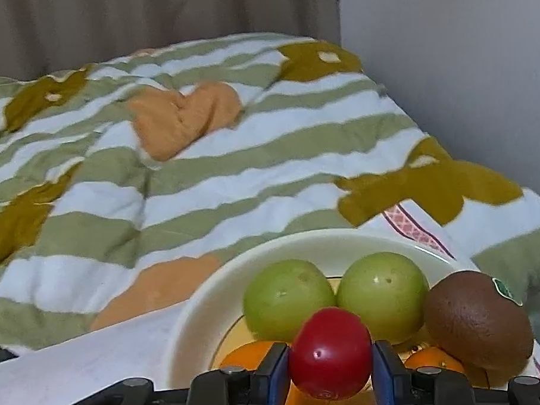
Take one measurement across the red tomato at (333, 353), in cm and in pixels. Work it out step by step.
Physical span ≈ 3.3 cm
Edge pixels: (314, 397), (351, 313)
Span in the image = √((351 - 314)² + (397 - 313)²) = 92 px
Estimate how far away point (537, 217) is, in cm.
49.7
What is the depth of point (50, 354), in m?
0.27
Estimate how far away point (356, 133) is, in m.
0.74
